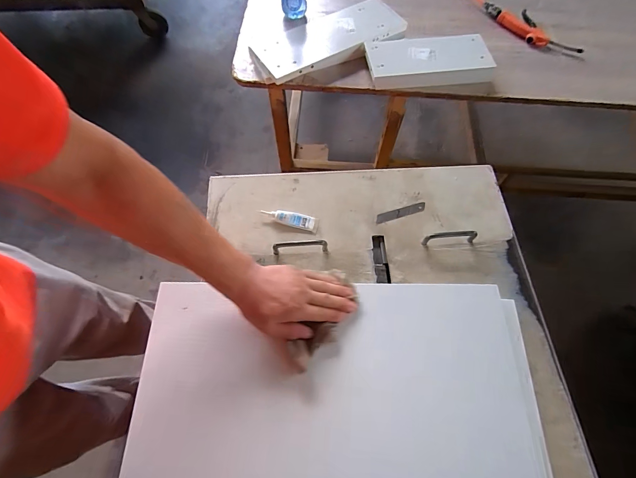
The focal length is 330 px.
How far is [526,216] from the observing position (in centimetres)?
130.8

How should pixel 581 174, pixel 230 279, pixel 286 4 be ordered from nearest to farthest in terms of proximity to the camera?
pixel 230 279, pixel 286 4, pixel 581 174

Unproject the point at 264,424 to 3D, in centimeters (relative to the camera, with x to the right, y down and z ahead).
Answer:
(-7.4, 25.9, 47.0)

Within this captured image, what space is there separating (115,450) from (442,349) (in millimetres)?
1192

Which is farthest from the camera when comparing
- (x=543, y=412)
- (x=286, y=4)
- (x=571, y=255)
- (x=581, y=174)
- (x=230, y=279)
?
(x=571, y=255)

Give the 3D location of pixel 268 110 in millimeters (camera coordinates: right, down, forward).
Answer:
(-269, -708, 1806)

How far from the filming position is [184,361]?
482mm

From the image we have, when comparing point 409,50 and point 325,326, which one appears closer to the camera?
point 325,326

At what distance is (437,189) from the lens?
646mm

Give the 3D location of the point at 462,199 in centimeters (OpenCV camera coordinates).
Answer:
(28.3, -7.7, 63.7)

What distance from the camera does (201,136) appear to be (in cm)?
179.7

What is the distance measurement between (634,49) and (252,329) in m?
1.223

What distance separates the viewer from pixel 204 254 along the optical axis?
42.5cm

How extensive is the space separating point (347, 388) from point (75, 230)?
1489 millimetres

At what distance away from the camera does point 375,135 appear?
1655 millimetres

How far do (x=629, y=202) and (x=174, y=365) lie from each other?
5.423 ft

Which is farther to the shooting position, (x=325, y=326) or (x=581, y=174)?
(x=581, y=174)

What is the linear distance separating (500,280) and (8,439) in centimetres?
84.5

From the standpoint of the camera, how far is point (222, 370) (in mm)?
487

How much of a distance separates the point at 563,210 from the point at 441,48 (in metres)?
0.930

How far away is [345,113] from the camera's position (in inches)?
65.43

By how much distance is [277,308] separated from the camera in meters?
0.454

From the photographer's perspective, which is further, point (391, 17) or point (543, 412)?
point (391, 17)
